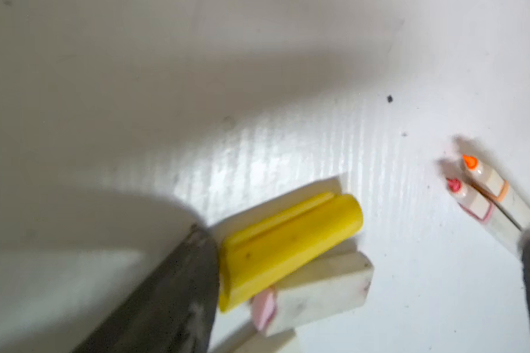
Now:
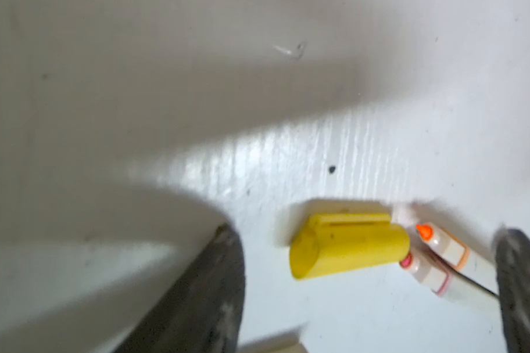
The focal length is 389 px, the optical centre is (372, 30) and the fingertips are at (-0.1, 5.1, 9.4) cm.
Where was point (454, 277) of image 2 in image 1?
[495, 208]
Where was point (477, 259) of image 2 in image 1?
[513, 194]
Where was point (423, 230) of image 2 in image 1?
[470, 159]
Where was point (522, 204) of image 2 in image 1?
out of view
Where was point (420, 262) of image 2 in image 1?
[467, 189]
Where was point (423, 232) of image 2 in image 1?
[470, 161]
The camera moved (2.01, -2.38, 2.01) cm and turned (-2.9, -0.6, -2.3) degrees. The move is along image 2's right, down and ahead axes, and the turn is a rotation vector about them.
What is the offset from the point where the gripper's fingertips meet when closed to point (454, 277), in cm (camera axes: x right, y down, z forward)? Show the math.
Same point in image 1: (495, 208)
Lens distortion: small
Corrected for the turn = (495, 208) rotated by (2.9, 0.6, 2.3) degrees = (490, 190)
Shift in y = 190 - 277 = -87 px
Pixels from centre = 190 - 30 = 160 px
Depth = (focal length · move down - pixels from centre · move ahead) / shift = (389 · (-2.38) - 160 · 2.01) / (-87) = (-925.82 - 321.6) / (-87) = -1247.42 / (-87) = 14.3 cm
Right of the camera ≈ 3.0 cm
Down from the camera ≈ 8.5 cm
Offset = (right, down, depth) - fingertips = (3.0, 8.5, 14.3) - (-0.1, 5.1, 9.4) = (3.1, 3.4, 4.9) cm
Is that point where the fingertips would close? no
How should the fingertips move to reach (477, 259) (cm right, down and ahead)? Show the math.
Same point in image 1: (513, 194)
Lens distortion: small
Corrected for the turn = (513, 194) rotated by (2.9, 0.6, 2.3) degrees = (509, 177)
Shift in y = 177 - 259 = -82 px
Pixels from centre = 177 - 30 = 147 px
Depth = (focal length · move down - pixels from centre · move ahead) / shift = (389 · (-2.38) - 147 · 2.01) / (-82) = (-925.82 - 295.47) / (-82) = -1221.29 / (-82) = 14.9 cm
Right of the camera ≈ 4.0 cm
Down from the camera ≈ 8.2 cm
Offset = (right, down, depth) - fingertips = (4.0, 8.2, 14.9) - (-0.1, 5.1, 9.4) = (4.1, 3.1, 5.5) cm
Is that point where the fingertips would close? no
